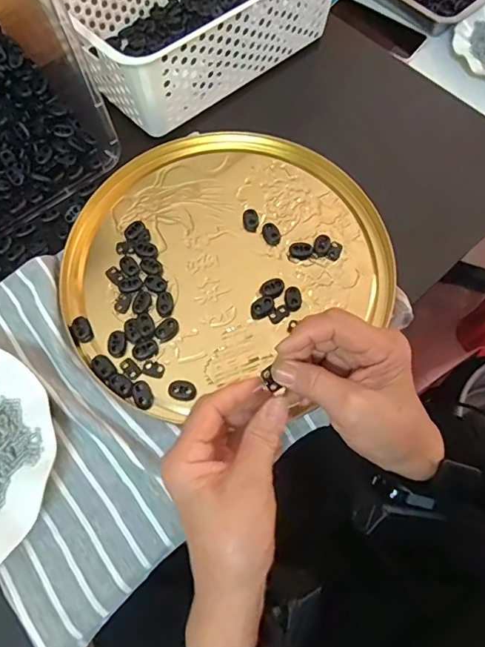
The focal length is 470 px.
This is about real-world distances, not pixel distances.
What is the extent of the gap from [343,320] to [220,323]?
0.482ft

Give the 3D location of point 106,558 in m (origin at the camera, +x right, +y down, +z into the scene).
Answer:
(-0.097, 0.166, 0.358)

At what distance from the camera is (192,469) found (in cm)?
29.3

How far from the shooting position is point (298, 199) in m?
0.464

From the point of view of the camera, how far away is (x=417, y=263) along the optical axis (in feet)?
2.440

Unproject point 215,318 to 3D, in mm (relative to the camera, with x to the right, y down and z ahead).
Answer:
(-24, -6, 422)

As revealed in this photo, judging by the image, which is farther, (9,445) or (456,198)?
(456,198)

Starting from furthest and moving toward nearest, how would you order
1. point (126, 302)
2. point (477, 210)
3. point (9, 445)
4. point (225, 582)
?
point (477, 210) → point (126, 302) → point (9, 445) → point (225, 582)

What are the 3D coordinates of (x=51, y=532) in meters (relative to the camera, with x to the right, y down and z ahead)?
(-0.139, 0.151, 0.363)

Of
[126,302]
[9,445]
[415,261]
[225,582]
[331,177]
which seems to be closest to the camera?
[225,582]

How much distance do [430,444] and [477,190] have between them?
42.5 centimetres

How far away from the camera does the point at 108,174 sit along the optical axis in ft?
1.589

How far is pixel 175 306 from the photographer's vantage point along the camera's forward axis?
16.71 inches

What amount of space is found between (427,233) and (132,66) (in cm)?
49.0

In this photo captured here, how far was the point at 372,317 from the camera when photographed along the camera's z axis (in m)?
0.419

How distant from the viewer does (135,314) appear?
418 mm

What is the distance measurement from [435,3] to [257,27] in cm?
43.9

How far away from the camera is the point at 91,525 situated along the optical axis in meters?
0.365

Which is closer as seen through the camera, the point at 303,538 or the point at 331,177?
the point at 303,538

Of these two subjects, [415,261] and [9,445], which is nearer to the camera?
[9,445]

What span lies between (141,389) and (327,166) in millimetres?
283

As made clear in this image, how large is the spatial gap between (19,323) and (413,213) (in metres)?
0.563

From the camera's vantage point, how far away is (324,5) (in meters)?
0.518
